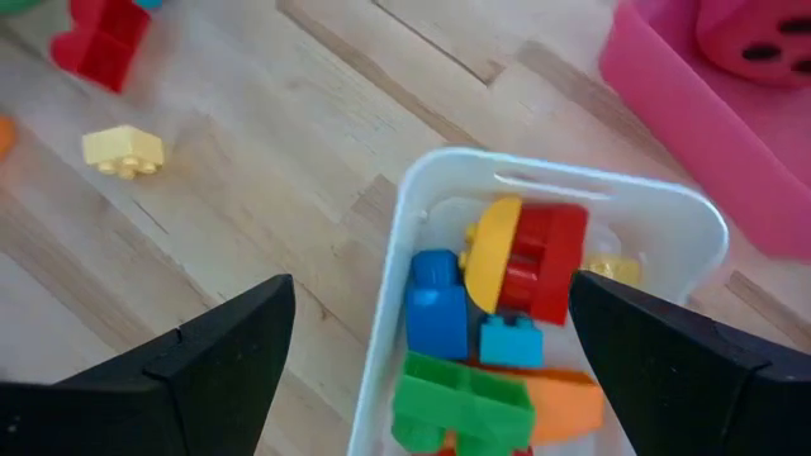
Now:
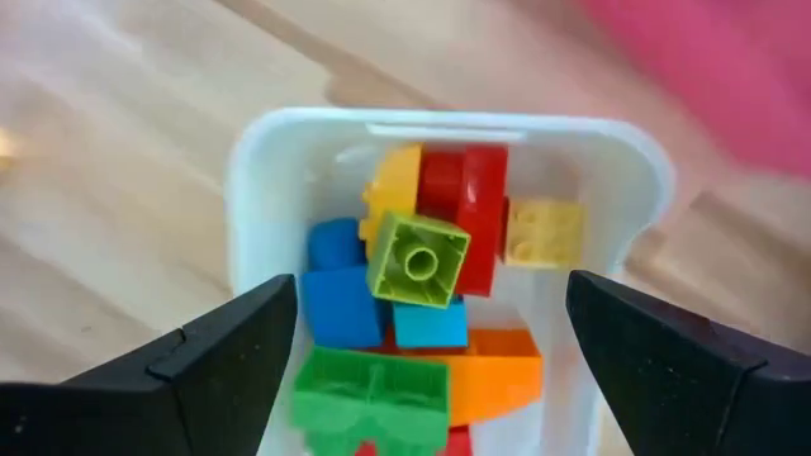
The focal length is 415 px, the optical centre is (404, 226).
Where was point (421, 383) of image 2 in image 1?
[503, 391]
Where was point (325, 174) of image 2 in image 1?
[428, 214]
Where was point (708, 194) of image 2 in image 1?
[739, 274]
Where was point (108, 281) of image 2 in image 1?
[212, 281]
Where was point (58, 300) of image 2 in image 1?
[161, 292]
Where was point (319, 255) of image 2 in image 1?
[423, 275]
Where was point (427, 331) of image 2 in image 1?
[509, 351]
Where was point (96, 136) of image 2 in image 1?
[238, 158]
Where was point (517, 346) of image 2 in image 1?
[579, 379]
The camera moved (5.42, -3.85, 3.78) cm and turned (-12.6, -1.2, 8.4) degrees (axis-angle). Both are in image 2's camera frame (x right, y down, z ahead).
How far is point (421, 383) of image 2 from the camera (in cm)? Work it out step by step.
Same point in image 1: (503, 391)
Lens distortion: small
With the camera's turn undone = (503, 391) rotated by (12.6, 1.2, -8.4) degrees = (522, 278)
Shift in y = 278 - 383 = -105 px
Pixels from centre = 278 - 226 = 52 px
Depth = (focal length × move down - pixels from centre × move ahead) / shift = (415 × (-3.85) - 52 × 3.78) / (-105) = (-1597.75 - 196.56) / (-105) = -1794.31 / (-105) = 17.1 cm
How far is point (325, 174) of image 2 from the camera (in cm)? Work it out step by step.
Same point in image 1: (428, 214)
Lens distortion: small
With the camera's turn undone = (428, 214) rotated by (12.6, 1.2, -8.4) degrees = (429, 117)
Shift in x = 429 - 325 = 104 px
Pixels from centre = 429 - 404 = 25 px
Depth = (focal length × move right - pixels from centre × move ahead) / shift = (415 × 5.42 - 25 × 3.78) / 104 = (2249.3 - 94.5) / 104 = 2154.8 / 104 = 20.7 cm
